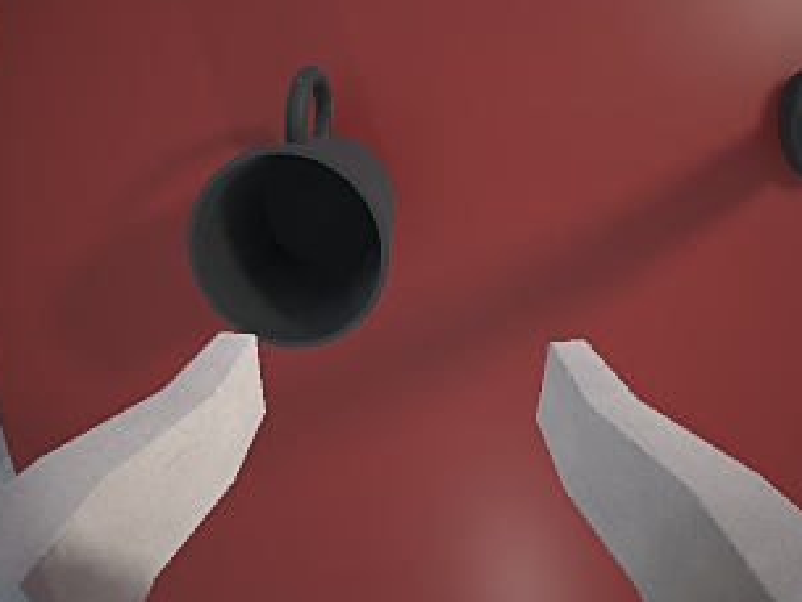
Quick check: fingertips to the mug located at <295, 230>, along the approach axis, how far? 0.190 m in the pointing direction.
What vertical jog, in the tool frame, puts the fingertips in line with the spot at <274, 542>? That's 0.325 m down, gripper frame.
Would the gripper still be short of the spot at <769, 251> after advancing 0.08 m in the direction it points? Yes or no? yes
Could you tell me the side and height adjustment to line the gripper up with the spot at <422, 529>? Just 0.016 m to the right and 0.290 m down.
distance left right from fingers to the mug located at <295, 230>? 0.070 m to the left, roughly.
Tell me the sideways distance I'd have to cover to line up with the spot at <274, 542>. Probably 0.128 m to the left.
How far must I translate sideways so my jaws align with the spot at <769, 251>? Just about 0.297 m to the right.
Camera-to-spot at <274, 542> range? The depth is 0.382 m.
